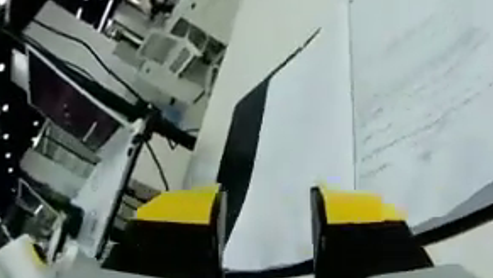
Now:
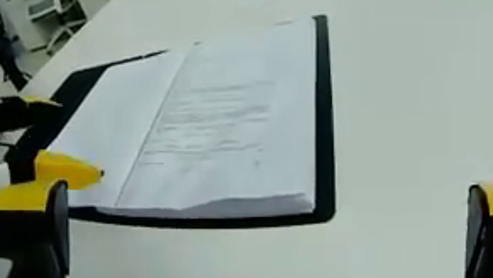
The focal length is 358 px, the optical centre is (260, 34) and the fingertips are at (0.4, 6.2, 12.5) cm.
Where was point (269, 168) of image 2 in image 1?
out of view
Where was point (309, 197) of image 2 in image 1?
out of view
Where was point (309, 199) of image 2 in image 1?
out of view
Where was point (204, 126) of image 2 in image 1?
[416, 89]
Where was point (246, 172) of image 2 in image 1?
out of view
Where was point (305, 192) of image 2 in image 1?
out of view
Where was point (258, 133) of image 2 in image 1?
[490, 61]
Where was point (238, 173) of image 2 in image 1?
out of view
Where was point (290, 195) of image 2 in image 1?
out of view
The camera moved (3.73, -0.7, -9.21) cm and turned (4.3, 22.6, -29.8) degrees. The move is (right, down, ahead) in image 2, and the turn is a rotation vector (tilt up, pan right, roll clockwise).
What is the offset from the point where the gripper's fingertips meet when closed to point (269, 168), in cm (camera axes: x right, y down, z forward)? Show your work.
Match in image 1: out of view, so can't triangulate
Depth ~ 28.1 cm
Right of the camera ~ 0.7 cm
Down from the camera ~ 11.1 cm
From the fingertips = (right, down, depth) - fingertips = (0.7, 11.1, 28.1) - (0.4, 6.2, 12.5) = (0.3, 4.9, 15.6) cm
Is that point where the fingertips would close? no
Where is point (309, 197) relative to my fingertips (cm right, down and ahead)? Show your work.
Match in image 1: out of view, so can't triangulate
Depth ~ 24.4 cm
Right of the camera ~ 3.6 cm
Down from the camera ~ 12.1 cm
From the fingertips = (right, down, depth) - fingertips = (3.6, 12.1, 24.4) - (0.4, 6.2, 12.5) = (3.2, 5.9, 11.9) cm
Is that point where the fingertips would close? no
